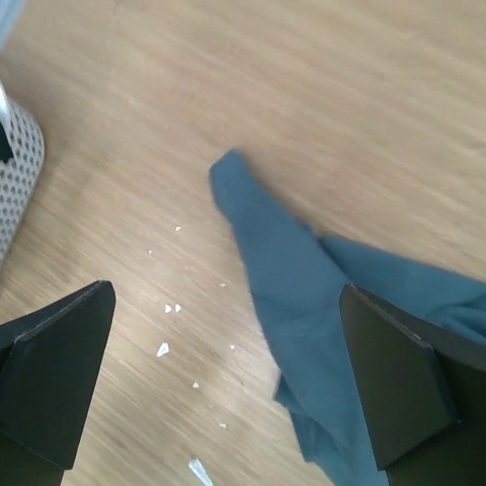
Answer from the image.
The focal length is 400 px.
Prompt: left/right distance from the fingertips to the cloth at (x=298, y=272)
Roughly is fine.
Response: 6 cm to the right.

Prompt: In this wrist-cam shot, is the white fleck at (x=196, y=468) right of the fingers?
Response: No.

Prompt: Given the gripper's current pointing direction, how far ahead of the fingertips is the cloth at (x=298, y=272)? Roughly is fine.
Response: 13 cm.

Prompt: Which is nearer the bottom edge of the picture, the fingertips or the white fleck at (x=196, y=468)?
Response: The white fleck at (x=196, y=468).

